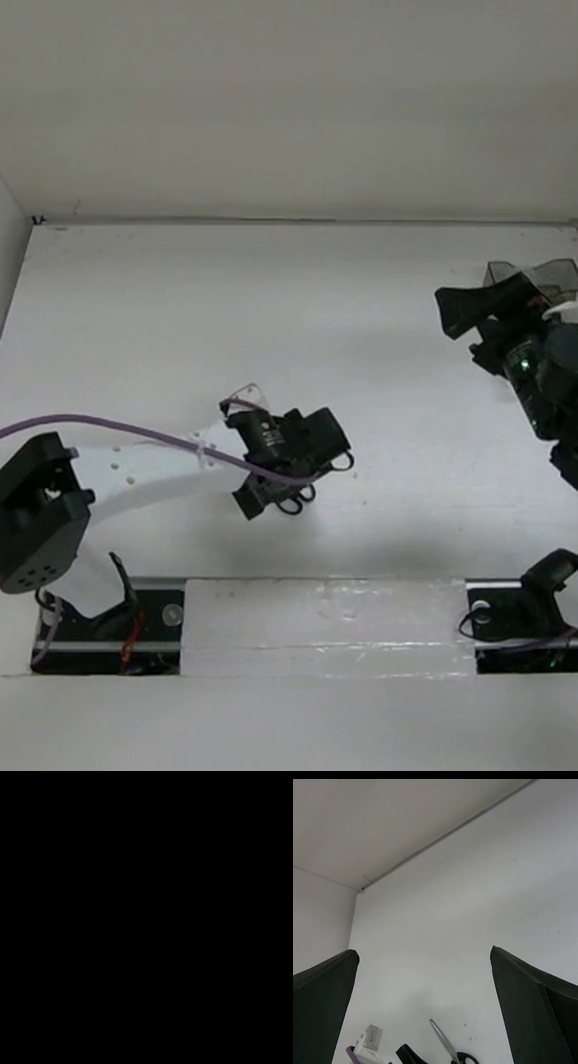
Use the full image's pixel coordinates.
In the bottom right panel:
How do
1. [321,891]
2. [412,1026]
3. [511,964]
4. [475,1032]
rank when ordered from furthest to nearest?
[321,891], [412,1026], [475,1032], [511,964]

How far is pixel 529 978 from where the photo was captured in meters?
0.093

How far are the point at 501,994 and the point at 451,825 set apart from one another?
25.28 inches

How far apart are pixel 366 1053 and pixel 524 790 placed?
0.605 m

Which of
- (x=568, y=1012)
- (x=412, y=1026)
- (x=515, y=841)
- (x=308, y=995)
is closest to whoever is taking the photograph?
(x=568, y=1012)

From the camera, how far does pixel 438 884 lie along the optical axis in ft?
2.071

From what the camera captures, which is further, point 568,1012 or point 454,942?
point 454,942

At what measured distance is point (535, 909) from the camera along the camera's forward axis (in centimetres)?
42.0

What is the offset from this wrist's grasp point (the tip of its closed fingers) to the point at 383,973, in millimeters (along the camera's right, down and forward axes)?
(-143, 130, 528)

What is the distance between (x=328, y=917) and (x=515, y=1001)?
0.912m

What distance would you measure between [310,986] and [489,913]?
0.427 meters

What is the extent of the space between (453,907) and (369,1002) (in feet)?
1.240

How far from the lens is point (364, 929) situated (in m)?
0.836

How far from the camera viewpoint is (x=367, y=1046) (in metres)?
0.348

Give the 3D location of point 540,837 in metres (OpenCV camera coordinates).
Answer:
(0.205, -0.164, 0.460)

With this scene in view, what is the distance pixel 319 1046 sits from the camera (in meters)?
0.099

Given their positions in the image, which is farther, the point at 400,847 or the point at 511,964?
the point at 400,847

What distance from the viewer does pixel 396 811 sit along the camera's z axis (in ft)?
2.087

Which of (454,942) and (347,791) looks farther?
(347,791)

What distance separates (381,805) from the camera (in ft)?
2.023

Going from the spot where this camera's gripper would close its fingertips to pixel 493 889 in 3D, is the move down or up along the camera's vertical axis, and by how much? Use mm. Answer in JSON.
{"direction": "up", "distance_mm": 89}

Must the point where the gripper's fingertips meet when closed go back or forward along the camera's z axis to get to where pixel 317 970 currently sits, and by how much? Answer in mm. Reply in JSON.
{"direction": "back", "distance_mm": 44}

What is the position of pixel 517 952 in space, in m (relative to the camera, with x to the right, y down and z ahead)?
(0.145, 0.055, 0.419)

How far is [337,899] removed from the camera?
3.104 ft

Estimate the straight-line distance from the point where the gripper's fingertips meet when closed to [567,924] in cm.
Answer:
31.4

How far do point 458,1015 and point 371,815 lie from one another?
21.98 inches

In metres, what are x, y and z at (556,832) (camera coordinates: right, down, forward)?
(0.226, -0.167, 0.439)
